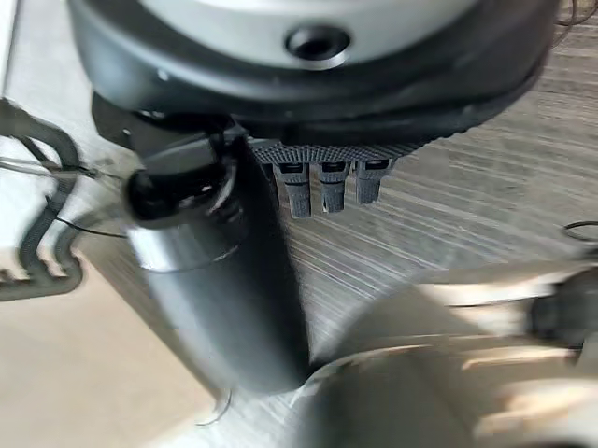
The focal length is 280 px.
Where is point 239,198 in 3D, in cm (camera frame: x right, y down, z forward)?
(-1.3, -0.8, 6.1)

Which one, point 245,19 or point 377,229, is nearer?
point 245,19

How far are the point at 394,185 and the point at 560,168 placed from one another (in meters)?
0.26

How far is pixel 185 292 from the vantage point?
0.06 m

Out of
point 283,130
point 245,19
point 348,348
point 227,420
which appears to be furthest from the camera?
point 227,420

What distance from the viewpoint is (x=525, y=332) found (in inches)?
6.23

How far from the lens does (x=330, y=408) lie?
3.09 inches

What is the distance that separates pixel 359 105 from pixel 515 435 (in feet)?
0.26

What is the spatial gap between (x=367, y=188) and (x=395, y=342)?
8.0cm

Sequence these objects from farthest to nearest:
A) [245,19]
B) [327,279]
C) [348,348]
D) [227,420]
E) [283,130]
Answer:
[227,420] → [327,279] → [348,348] → [283,130] → [245,19]

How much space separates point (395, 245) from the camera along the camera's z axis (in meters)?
0.59

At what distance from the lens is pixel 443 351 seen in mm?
92

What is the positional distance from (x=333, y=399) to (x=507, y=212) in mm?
531

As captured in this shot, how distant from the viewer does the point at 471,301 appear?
0.519 feet

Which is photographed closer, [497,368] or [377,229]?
[497,368]

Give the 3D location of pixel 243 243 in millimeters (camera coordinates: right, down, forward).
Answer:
(-13, 2, 63)

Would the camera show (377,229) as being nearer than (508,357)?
No

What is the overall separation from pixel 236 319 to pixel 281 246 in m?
0.02

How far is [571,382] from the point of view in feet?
0.23

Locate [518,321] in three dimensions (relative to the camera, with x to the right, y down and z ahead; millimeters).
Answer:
(123, 50, 158)

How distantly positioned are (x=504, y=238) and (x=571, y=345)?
41.0cm

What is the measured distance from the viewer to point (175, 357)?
88.3 cm

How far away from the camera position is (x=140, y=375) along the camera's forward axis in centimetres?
78.3
